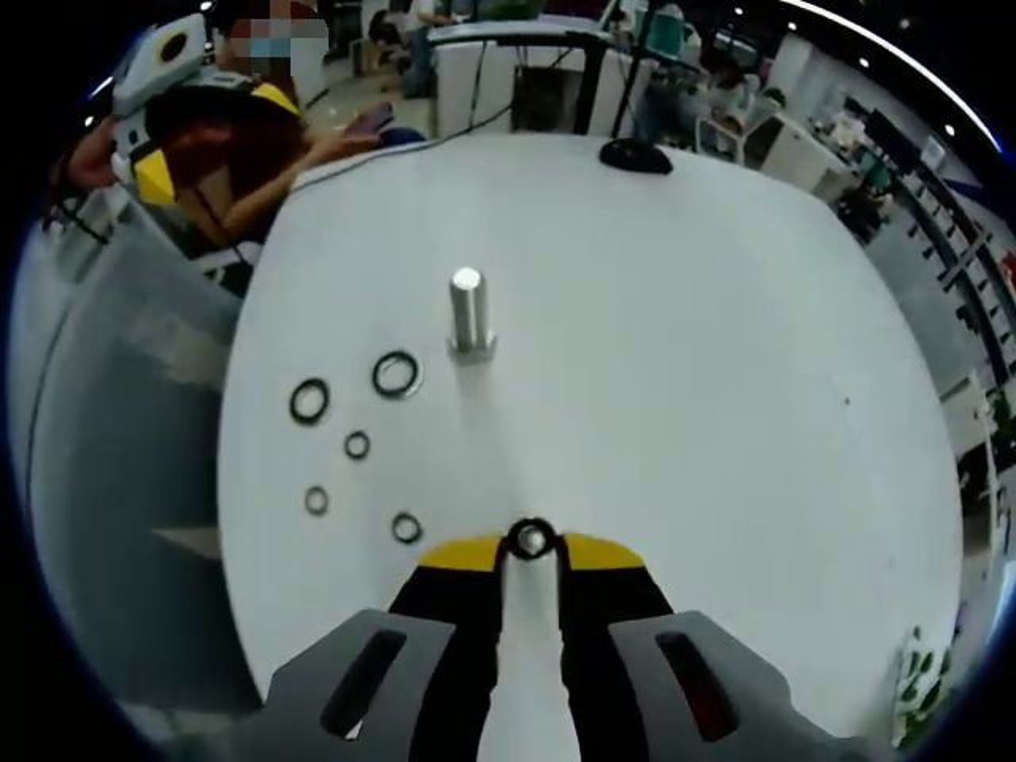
Q: Planning a pinch grasp on the small washer at 397,357: how wide is it? In centimetres, please.
A: 3.3
Q: Tell me how far into the scene the small washer at 397,357 sits, measured from the camera. In centimetres, please.
A: 22.1
